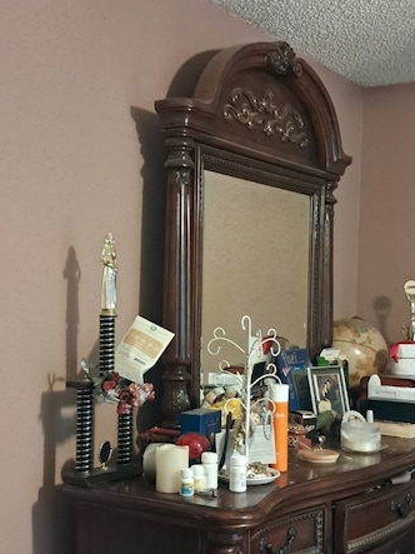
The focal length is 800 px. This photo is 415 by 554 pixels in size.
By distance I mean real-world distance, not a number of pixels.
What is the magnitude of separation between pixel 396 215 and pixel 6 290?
1960 millimetres

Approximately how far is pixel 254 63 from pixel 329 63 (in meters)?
0.78

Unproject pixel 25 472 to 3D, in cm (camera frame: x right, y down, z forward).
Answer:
(-43, 46, 187)

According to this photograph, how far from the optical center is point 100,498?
181cm

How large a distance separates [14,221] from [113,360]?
398mm

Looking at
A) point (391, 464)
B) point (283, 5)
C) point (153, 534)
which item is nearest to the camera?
point (153, 534)

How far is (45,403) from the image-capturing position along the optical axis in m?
1.92

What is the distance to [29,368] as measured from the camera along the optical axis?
1.88 m

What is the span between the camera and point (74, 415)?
78.7 inches

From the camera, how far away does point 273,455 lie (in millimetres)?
1983

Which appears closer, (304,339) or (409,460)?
(409,460)

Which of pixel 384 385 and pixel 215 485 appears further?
pixel 384 385

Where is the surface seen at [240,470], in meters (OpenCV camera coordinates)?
(0.08, 0.45, 1.81)

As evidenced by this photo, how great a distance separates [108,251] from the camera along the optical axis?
1.95 m

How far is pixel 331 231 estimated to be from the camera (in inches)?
114

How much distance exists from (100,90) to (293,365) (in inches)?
40.0

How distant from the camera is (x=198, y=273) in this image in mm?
2233

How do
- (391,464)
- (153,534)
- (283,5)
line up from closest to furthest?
(153,534)
(391,464)
(283,5)

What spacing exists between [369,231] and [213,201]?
4.11 ft

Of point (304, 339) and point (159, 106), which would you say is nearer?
point (159, 106)

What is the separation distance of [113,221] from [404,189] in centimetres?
160

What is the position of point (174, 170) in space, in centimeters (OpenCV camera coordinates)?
(-9, -29, 217)

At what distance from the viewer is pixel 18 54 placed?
1.86m
